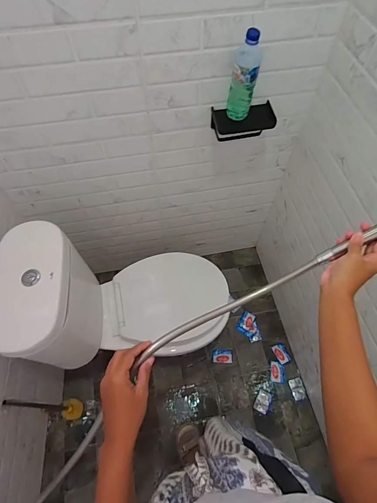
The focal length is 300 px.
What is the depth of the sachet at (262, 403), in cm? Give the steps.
Edge pixels: (266, 391), (259, 412)
Actual span ≈ 9.8 cm
Apparent span = √((266 - 259)² + (412 - 391)²) = 22 px
Distance = focal length × actual span / apparent span = 300 × 9.8 / 22 = 133.6 cm
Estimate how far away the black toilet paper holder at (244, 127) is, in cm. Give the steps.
Edge pixels: (210, 125), (276, 117)
Actual span ≈ 19.9 cm
Apparent span = √((276 - 210)² + (125 - 117)²) = 66 px
Distance = focal length × actual span / apparent span = 300 × 19.9 / 66 = 90.5 cm
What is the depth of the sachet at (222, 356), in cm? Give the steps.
Edge pixels: (212, 356), (232, 356)
Actual span ≈ 9.6 cm
Apparent span = 232 - 212 = 20 px
Distance = focal length × actual span / apparent span = 300 × 9.6 / 20 = 144.0 cm
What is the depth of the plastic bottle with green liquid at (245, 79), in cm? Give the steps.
Edge pixels: (255, 27), (236, 121)
Actual span ≈ 24.6 cm
Apparent span = √((255 - 236)² + (121 - 27)²) = 96 px
Distance = focal length × actual span / apparent span = 300 × 24.6 / 96 = 76.9 cm
